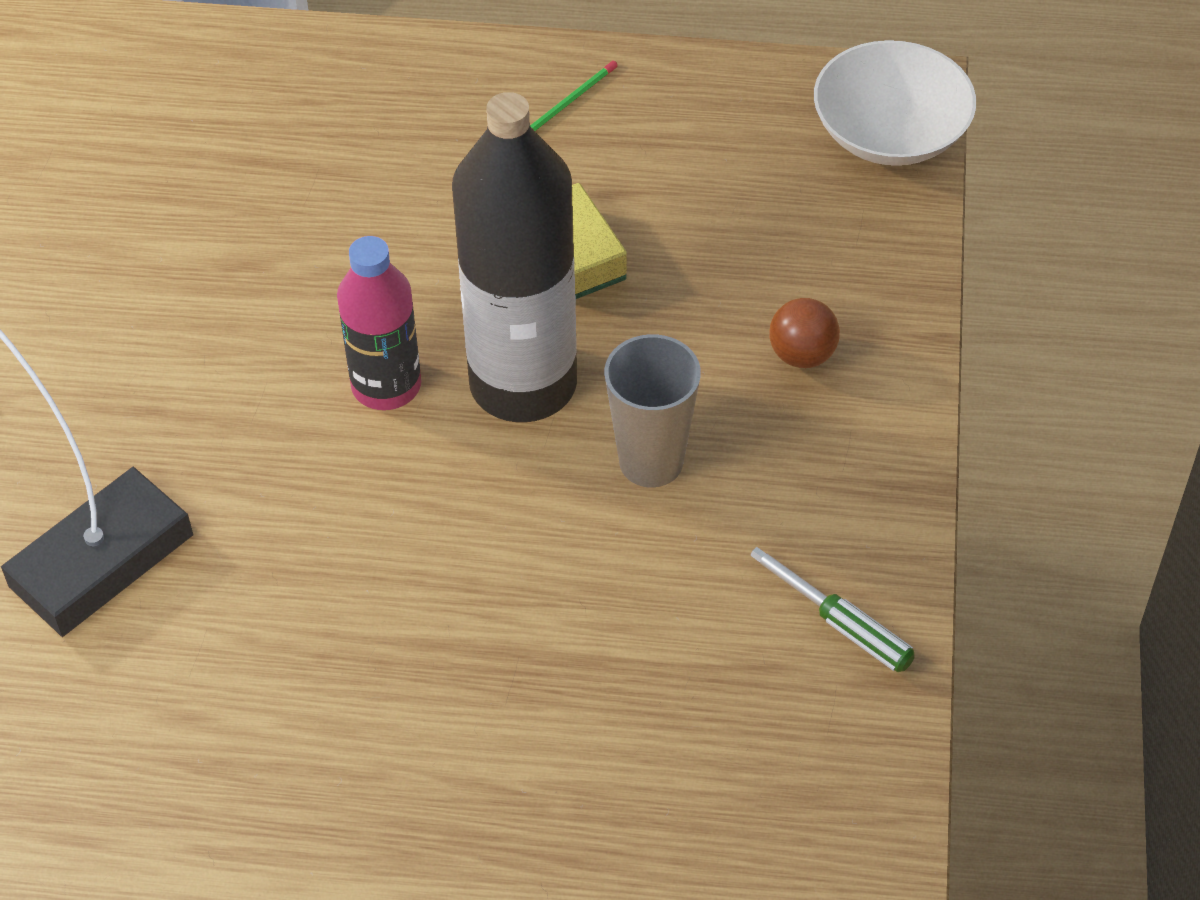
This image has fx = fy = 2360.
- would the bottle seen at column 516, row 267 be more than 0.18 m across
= no
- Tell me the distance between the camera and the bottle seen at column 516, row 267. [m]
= 1.74
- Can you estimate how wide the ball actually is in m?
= 0.06
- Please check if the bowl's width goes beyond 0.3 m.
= no
